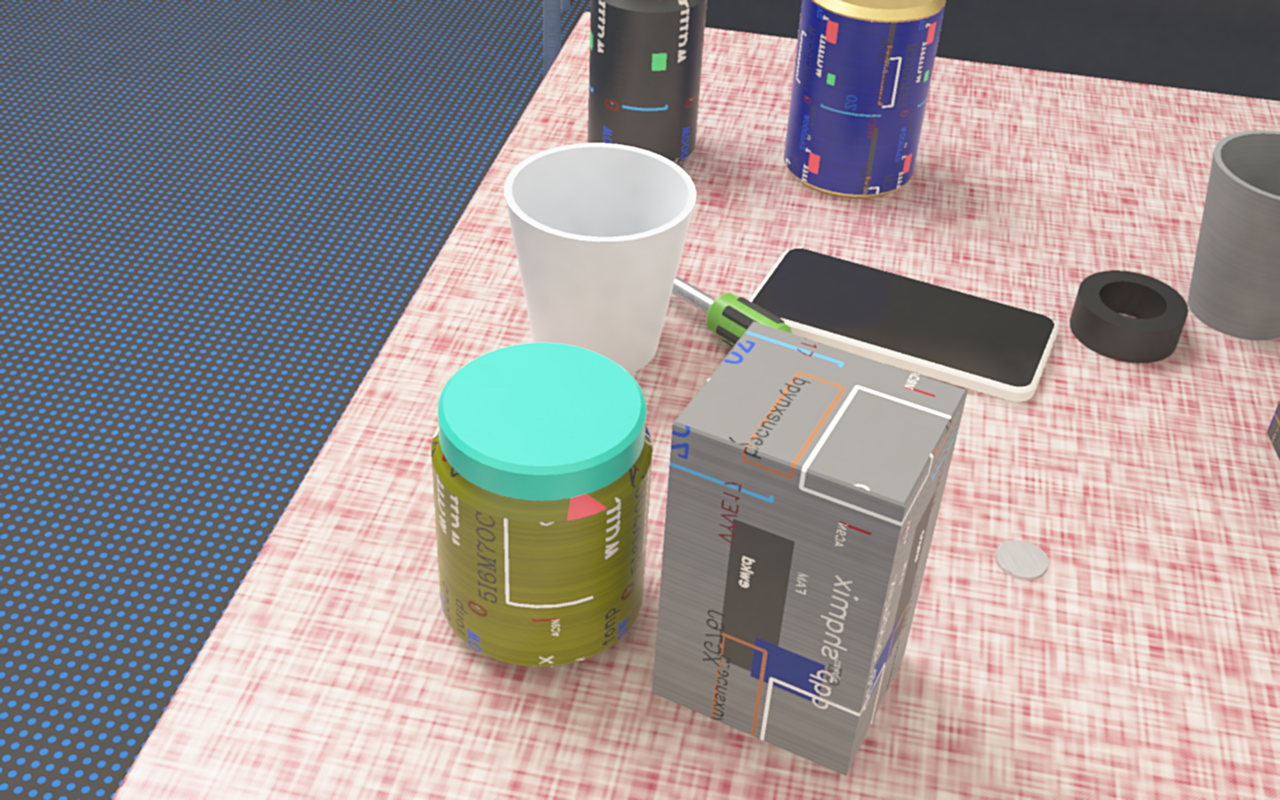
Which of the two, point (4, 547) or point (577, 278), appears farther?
point (4, 547)

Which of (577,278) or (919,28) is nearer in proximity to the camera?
(577,278)

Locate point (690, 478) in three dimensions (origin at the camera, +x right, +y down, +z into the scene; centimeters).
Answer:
(1.6, 2.4, 43.3)

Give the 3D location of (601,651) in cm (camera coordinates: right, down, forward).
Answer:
(-1.4, 9.1, 50.8)

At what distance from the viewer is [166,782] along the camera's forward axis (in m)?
0.46

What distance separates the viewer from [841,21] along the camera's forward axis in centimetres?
71.7

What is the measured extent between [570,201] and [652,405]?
10.5 cm

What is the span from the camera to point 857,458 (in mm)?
414

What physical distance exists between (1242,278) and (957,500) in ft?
0.65

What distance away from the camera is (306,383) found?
1.73 metres

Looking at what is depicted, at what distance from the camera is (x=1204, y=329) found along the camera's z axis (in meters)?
0.70

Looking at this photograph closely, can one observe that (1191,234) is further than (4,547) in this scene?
No

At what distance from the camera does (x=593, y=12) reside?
750 millimetres

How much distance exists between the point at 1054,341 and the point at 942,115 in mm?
236

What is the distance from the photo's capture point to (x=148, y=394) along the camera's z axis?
67.05 inches

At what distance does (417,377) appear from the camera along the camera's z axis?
0.64m

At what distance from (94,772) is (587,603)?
0.96 m
